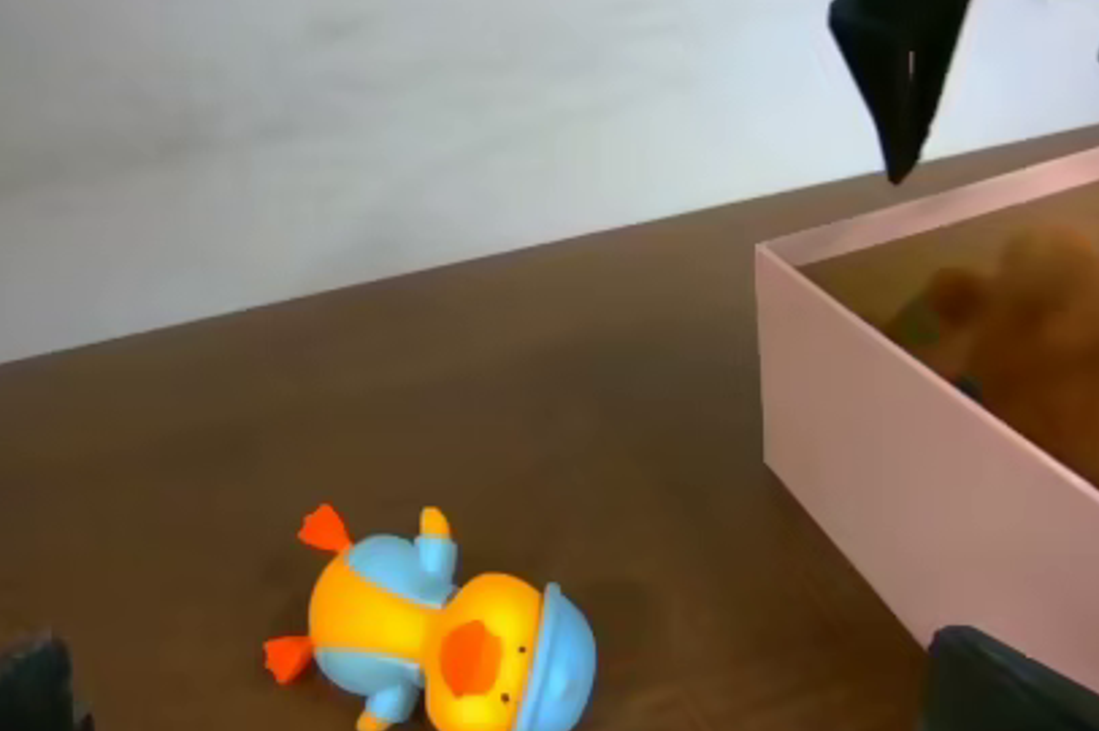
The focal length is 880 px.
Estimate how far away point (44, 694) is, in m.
0.088
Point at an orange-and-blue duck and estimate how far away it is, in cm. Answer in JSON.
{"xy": [485, 648], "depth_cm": 26.9}
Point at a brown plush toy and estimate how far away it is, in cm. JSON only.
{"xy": [1057, 334], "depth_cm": 28.9}
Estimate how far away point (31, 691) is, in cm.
8.5
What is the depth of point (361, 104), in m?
0.569
